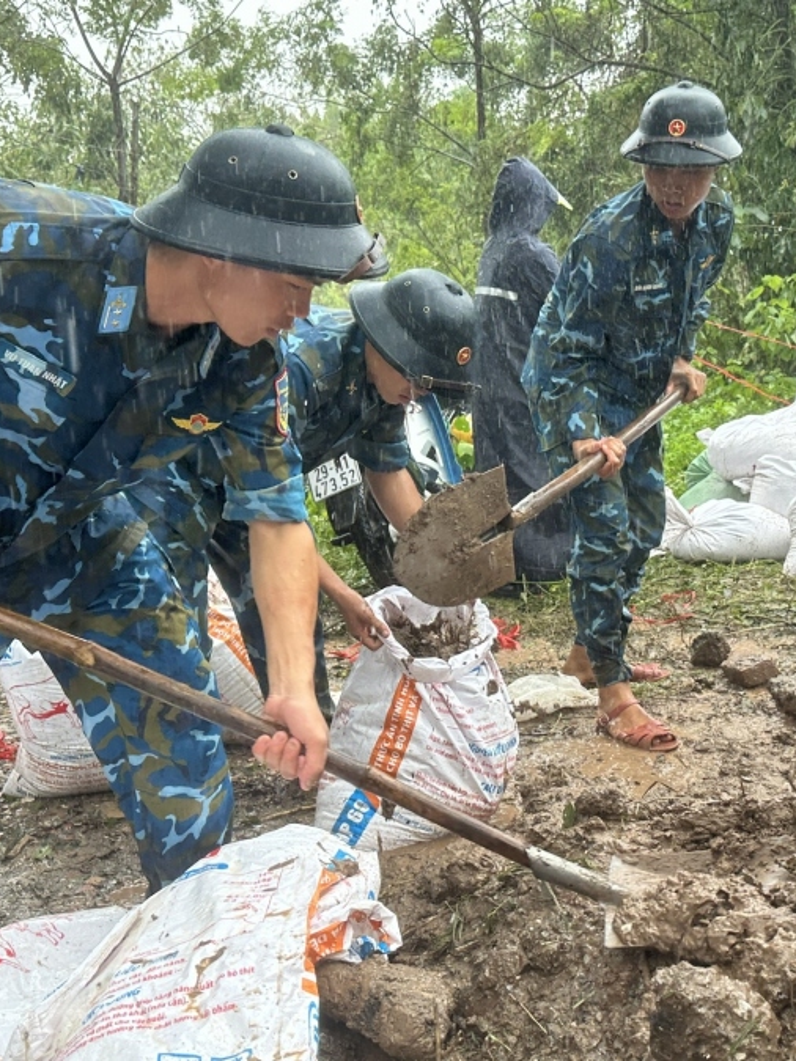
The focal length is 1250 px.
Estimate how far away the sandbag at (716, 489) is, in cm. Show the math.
Edges: (678, 499), (739, 488)
Real size ≈ 33.7 cm
Apparent size = √((739 − 678)² + (499 − 488)²) = 62 px
Distance = focal length × real size / apparent size = 1250 × 33.7 / 62 = 679.4 cm
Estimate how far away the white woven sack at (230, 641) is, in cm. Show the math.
Edges: (210, 571), (259, 714)
Real size ≈ 41.0 cm
Apparent size = √((259 − 210)² + (714 − 571)²) = 151 px
Distance = focal length × real size / apparent size = 1250 × 41.0 / 151 = 339.4 cm
